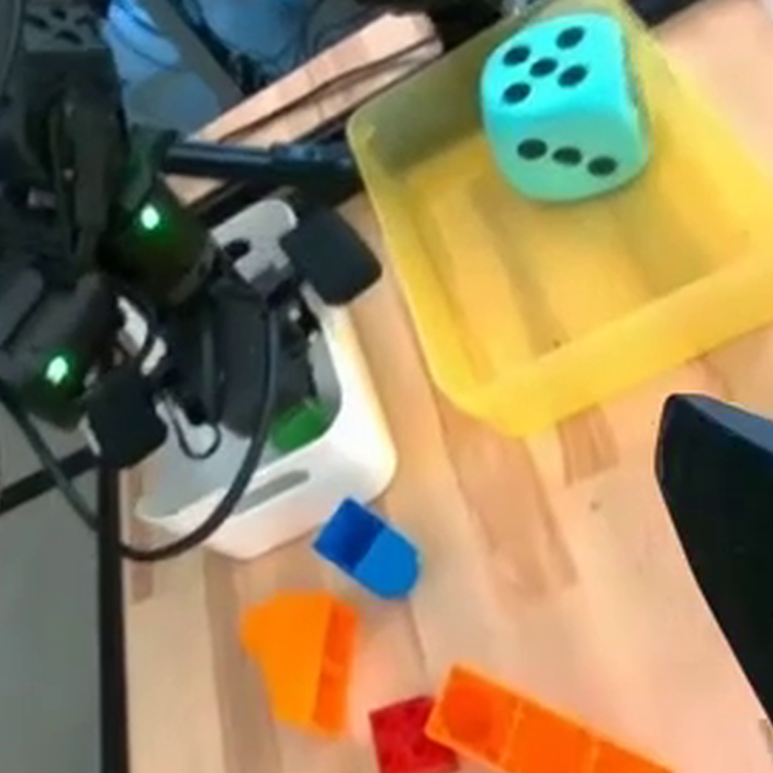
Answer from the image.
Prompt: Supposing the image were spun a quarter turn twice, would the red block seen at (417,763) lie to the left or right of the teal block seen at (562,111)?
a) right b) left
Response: a)

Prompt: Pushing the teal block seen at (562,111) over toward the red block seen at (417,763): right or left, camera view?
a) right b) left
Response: b)

